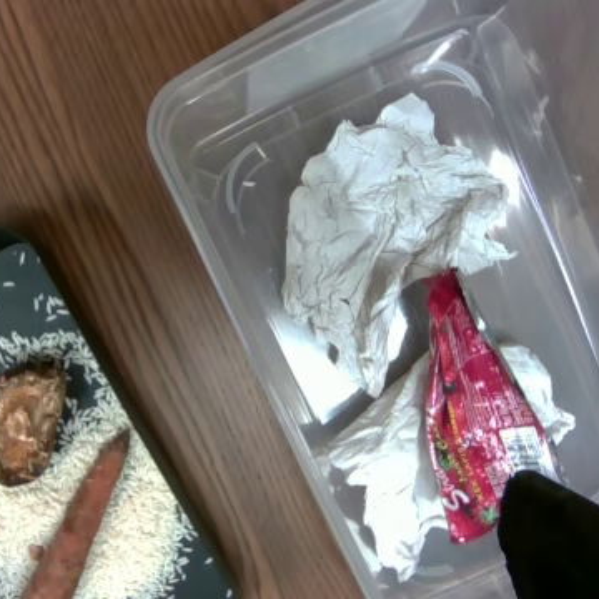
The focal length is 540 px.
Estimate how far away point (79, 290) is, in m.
0.30
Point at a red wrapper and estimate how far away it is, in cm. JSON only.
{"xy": [488, 443], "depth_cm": 27.2}
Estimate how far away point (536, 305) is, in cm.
30.6
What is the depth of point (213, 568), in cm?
31.8
